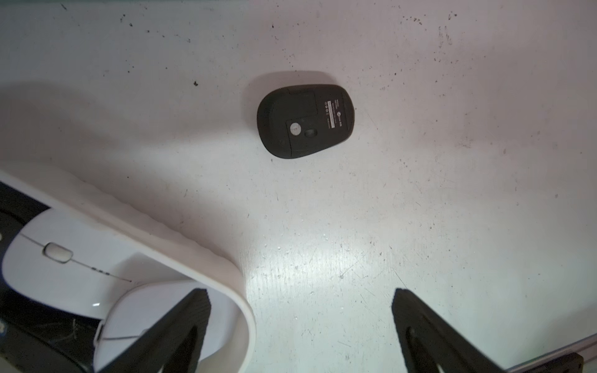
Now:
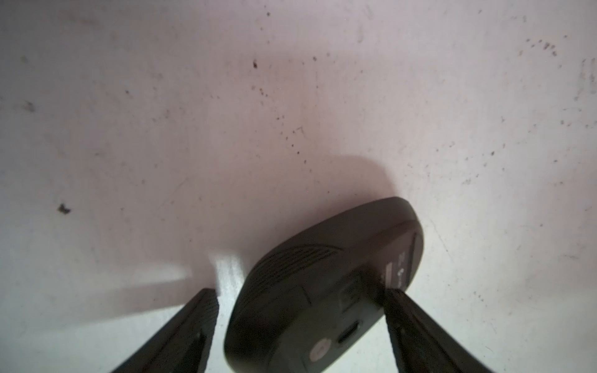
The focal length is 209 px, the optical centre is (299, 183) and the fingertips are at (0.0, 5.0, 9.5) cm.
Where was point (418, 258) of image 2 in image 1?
[351, 119]
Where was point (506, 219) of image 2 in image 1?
[411, 113]
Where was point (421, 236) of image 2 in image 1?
[351, 106]
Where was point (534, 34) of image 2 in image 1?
[406, 13]
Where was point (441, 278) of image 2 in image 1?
[376, 146]
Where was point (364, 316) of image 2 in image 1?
[319, 128]
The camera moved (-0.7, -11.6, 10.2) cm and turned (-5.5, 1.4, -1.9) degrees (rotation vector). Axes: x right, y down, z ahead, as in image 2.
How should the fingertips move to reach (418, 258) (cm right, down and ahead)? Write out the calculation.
Same point in image 1: (351, 119)
Lens distortion: small, but non-square pixels can throw off triangulation
Depth by eye ≈ 9.9 cm
Right of the camera ≈ 5.7 cm
Down from the camera ≈ 3.4 cm
From the fingertips = (right, down, depth) - fingertips = (5.7, 3.4, 9.9) - (0.0, 5.0, 9.5) = (5.7, -1.6, 0.4) cm
Is that point where the fingertips would close? no
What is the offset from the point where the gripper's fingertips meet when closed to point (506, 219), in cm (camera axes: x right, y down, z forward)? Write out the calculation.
Same point in image 1: (411, 113)
Lens distortion: small, but non-square pixels can throw off triangulation
Depth by eye ≈ 13.4 cm
Right of the camera ≈ 13.4 cm
Down from the camera ≈ 2.2 cm
From the fingertips = (right, down, depth) - fingertips = (13.4, 2.2, 13.4) - (0.0, 5.0, 9.5) = (13.4, -2.8, 3.9) cm
Is that point where the fingertips would close? no
